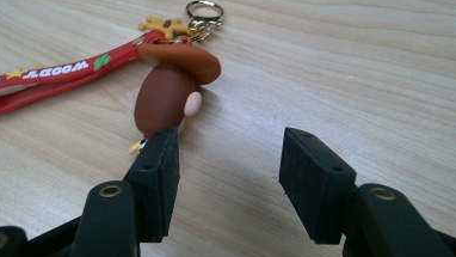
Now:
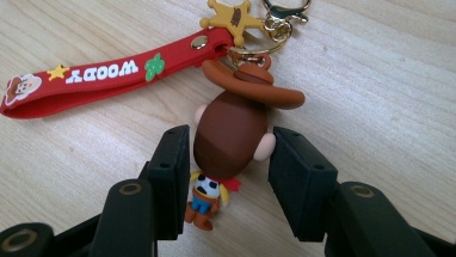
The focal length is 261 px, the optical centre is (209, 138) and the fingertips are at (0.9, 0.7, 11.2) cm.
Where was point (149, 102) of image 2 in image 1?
[99, 96]
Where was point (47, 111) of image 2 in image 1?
[1, 108]
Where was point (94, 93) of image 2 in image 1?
[48, 88]
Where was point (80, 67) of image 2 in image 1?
[37, 69]
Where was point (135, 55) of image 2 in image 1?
[87, 58]
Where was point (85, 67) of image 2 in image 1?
[42, 69]
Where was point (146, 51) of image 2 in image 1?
[96, 55]
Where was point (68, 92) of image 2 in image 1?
[24, 85]
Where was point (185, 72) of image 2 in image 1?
[130, 70]
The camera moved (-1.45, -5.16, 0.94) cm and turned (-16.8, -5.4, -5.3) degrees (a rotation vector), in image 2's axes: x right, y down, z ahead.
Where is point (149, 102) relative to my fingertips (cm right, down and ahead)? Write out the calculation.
In image 1: (99, 96)
Lens distortion: small
Without the rotation = (99, 96) rotated by (16.8, 5.4, 5.3) degrees = (126, 4)
Parallax in y = 4 - 102 = -98 px
Pixels from centre = 4 - 138 = -134 px
Depth = (focal length · move down - pixels from centre · move ahead) / parallax = (261 · (-5.16) - (-134) · 0.94) / (-98) = (-1346.76 - (-125.96)) / (-98) = -1220.8 / (-98) = 12.5 cm
Right of the camera = (x - centre x) · depth / focal length = (149 - 209) · 12.5 / 261 = -2.9 cm
Down from the camera = (y - centre y) · depth / focal length = (102 - 138) · 12.5 / 261 = -1.7 cm
Offset = (right, down, depth) - fingertips = (-2.9, -1.7, 12.5) - (0.9, 0.7, 11.2) = (-3.8, -2.4, 1.3) cm
Is that point where the fingertips would close? no
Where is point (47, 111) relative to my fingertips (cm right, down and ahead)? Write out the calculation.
In image 1: (1, 108)
Lens distortion: small
Without the rotation = (1, 108) rotated by (16.8, 5.4, 5.3) degrees = (30, 11)
Parallax in y = 11 - 111 = -100 px
Pixels from centre = 11 - 138 = -127 px
Depth = (focal length · move down - pixels from centre · move ahead) / parallax = (261 · (-5.16) - (-127) · 0.94) / (-100) = (-1346.76 - (-119.38)) / (-100) = -1227.38 / (-100) = 12.3 cm
Right of the camera = (x - centre x) · depth / focal length = (47 - 209) · 12.3 / 261 = -7.6 cm
Down from the camera = (y - centre y) · depth / focal length = (111 - 138) · 12.3 / 261 = -1.3 cm
Offset = (right, down, depth) - fingertips = (-7.6, -1.3, 12.3) - (0.9, 0.7, 11.2) = (-8.5, -2.0, 1.1) cm
Is that point where the fingertips would close? no
